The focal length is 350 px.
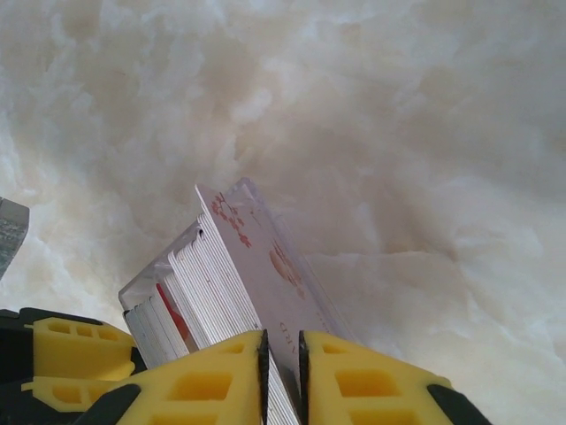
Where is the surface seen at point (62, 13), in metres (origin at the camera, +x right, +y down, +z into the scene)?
(-0.159, -0.146, 0.248)

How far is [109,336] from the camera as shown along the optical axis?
186 mm

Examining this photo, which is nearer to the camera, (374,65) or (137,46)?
(374,65)

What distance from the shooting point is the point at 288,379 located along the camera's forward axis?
0.10 metres

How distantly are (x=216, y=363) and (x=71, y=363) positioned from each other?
0.447 ft

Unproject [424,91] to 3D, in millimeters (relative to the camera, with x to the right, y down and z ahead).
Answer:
(65, -57, 160)

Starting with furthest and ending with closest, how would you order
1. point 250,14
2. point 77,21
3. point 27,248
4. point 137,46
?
point 27,248 > point 77,21 > point 137,46 > point 250,14

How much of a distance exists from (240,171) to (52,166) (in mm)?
159

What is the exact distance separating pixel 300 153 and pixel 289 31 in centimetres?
6.5

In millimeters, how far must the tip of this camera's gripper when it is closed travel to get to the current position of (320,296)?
89

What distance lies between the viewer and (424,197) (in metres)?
0.16

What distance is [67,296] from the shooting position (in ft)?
0.83

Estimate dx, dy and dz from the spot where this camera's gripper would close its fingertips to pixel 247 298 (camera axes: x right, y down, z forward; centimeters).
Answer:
(-1.2, -1.0, 1.5)

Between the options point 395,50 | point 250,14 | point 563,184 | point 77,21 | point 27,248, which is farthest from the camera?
point 27,248

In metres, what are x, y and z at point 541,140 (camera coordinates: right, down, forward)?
(0.107, -0.032, 0.143)

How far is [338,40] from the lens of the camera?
0.17m

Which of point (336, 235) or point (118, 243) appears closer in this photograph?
point (336, 235)

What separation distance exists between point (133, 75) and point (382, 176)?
0.565 feet

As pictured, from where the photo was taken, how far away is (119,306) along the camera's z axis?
233 mm

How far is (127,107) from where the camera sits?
0.744 ft

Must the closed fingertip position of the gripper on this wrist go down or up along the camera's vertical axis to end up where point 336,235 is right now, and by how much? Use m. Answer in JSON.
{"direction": "up", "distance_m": 0.025}

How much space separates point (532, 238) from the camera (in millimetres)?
145

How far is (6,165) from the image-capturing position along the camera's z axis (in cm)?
27.6

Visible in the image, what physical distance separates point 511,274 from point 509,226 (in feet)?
0.07

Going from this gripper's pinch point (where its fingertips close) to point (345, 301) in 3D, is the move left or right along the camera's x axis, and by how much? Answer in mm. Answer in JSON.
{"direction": "right", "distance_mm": 31}

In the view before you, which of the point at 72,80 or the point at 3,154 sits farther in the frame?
the point at 3,154

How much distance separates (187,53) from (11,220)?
143 mm
